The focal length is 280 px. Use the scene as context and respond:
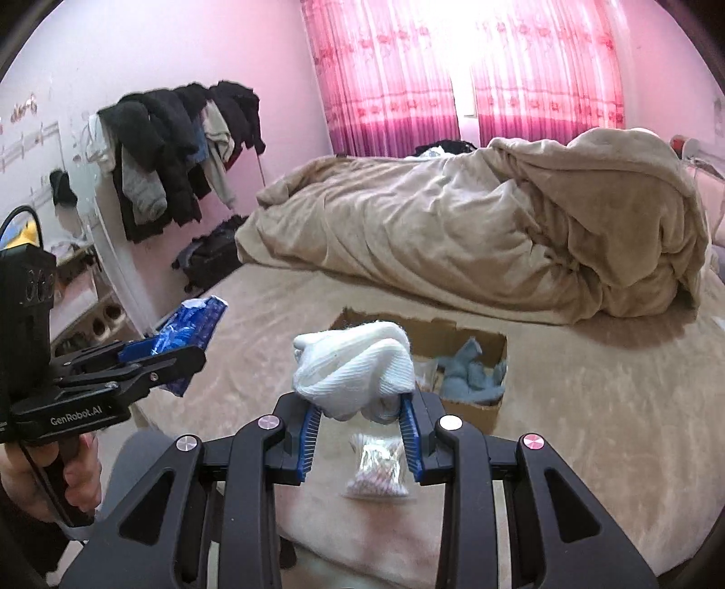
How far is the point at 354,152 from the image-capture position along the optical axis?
8.955ft

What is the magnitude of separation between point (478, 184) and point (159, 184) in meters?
1.244

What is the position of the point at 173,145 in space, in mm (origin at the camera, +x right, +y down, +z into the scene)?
(-895, -737, 988)

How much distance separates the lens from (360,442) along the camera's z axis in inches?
11.49

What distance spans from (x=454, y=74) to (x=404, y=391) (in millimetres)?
2930

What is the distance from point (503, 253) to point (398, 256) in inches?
8.17

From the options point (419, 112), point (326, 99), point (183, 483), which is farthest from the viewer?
point (326, 99)

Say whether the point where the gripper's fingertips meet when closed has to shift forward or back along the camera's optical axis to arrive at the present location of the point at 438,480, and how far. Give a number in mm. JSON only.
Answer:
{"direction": "back", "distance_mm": 62}

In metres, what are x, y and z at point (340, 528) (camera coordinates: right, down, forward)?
(-0.019, 0.262, 0.235)

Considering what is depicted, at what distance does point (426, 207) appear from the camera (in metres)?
0.529

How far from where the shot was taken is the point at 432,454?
7.1cm

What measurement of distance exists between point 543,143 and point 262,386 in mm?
612

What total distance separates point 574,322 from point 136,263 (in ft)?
6.514

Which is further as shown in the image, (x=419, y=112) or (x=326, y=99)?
(x=326, y=99)

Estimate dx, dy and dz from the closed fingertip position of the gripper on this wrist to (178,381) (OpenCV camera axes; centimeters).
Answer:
(-11.4, 1.7, 1.4)

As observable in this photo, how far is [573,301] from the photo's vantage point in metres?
0.410

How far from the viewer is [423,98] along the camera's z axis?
2120 millimetres

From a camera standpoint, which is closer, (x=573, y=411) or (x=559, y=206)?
(x=573, y=411)

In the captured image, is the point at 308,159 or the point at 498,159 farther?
the point at 308,159

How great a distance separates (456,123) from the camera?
2.158 meters

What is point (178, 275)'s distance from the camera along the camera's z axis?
1.611 meters

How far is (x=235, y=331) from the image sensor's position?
54.8 cm

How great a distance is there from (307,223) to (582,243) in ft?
1.970

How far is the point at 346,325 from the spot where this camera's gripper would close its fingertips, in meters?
0.322

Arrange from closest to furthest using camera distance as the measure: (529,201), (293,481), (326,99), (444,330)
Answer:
(293,481) → (444,330) → (529,201) → (326,99)

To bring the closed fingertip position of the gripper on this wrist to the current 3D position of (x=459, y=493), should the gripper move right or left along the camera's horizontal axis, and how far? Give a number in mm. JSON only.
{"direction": "right", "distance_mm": 23}

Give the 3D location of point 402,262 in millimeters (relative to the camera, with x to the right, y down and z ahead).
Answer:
(87, -68, 547)
